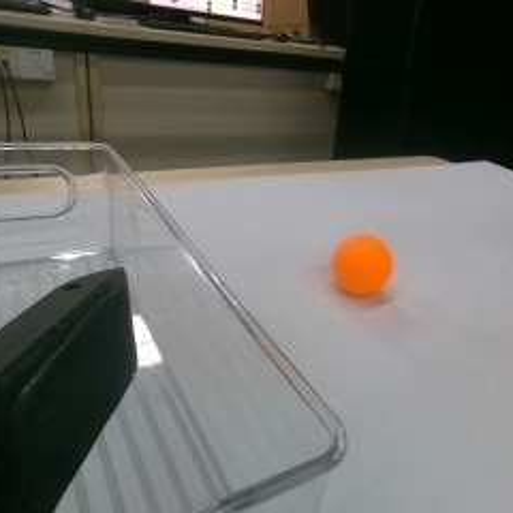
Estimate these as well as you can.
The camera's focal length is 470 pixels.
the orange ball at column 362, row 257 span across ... 1.5 inches.
